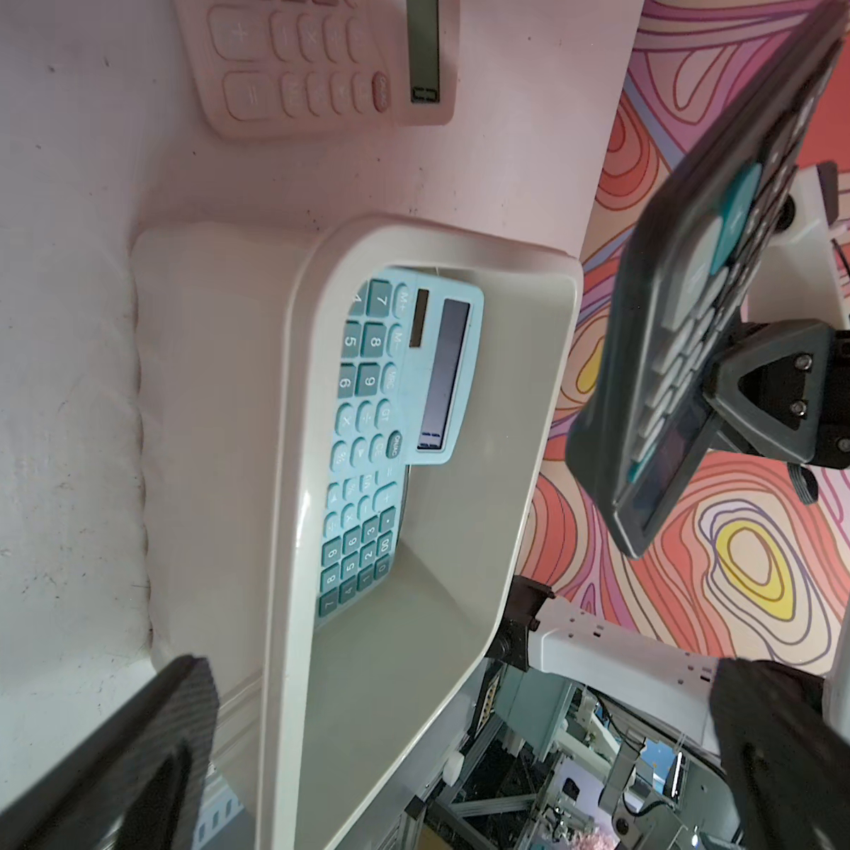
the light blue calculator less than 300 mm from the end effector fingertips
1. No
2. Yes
2. Yes
